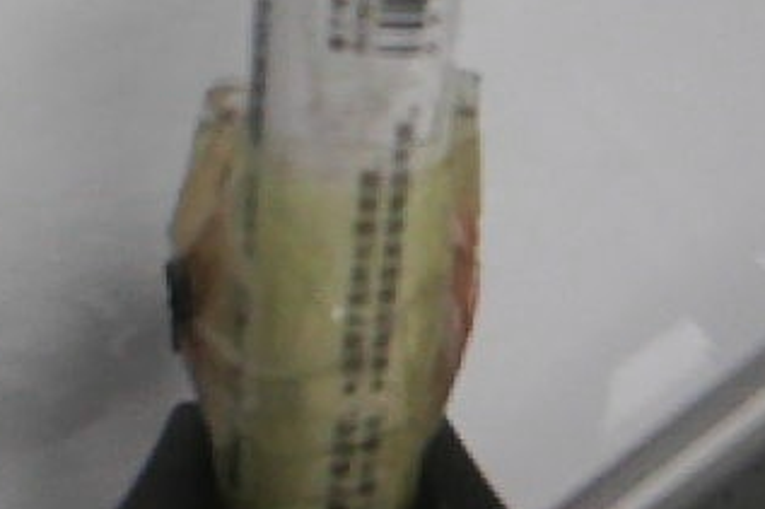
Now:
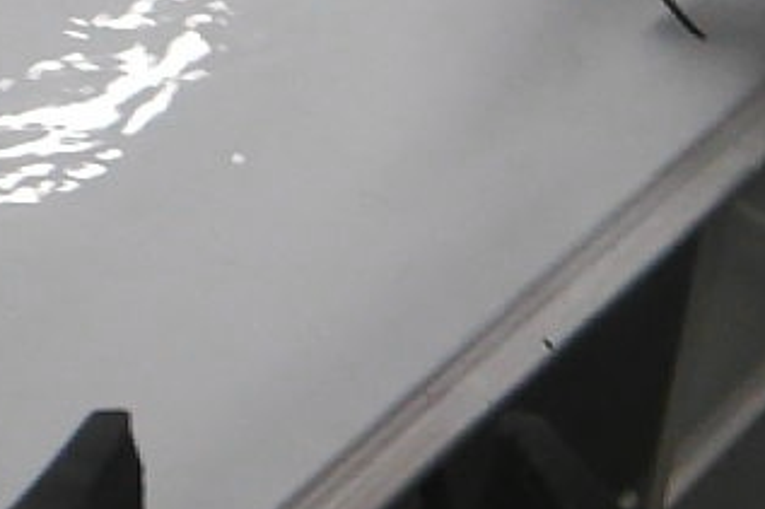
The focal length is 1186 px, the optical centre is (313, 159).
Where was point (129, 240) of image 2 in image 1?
hidden
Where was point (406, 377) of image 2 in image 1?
out of view
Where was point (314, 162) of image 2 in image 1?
[720, 36]
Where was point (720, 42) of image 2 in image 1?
out of view
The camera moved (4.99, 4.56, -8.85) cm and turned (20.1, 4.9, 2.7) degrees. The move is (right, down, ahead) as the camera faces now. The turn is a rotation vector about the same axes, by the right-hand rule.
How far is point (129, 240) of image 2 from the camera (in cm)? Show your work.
In image 1: hidden, so can't triangulate
Estimated depth ≈ 26.4 cm
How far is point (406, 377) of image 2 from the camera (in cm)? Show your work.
In image 1: out of view, so can't triangulate
Estimated depth ≈ 29.5 cm
